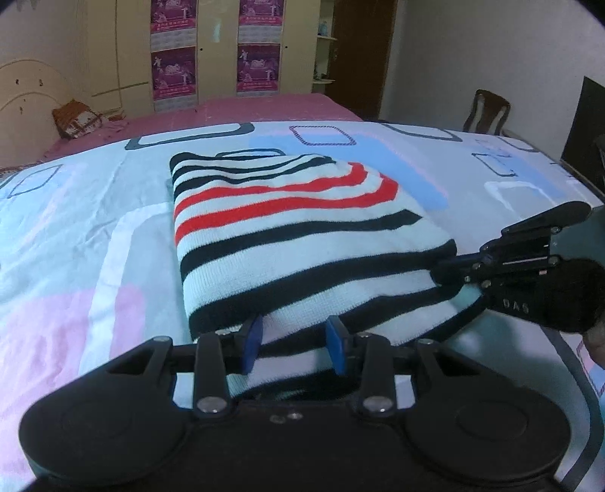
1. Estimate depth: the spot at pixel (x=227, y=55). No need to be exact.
Around 73 inches.
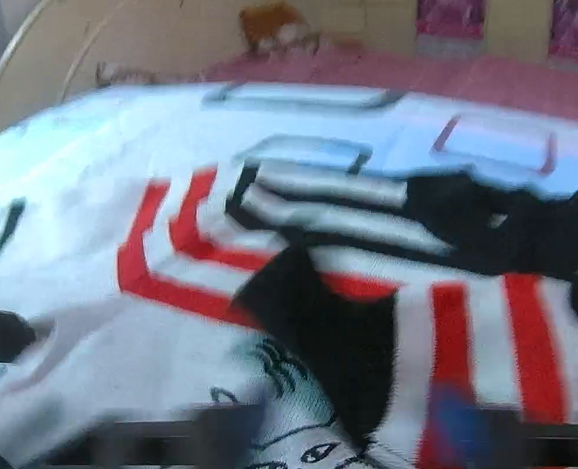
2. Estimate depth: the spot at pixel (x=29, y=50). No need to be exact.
Around 39 inches.
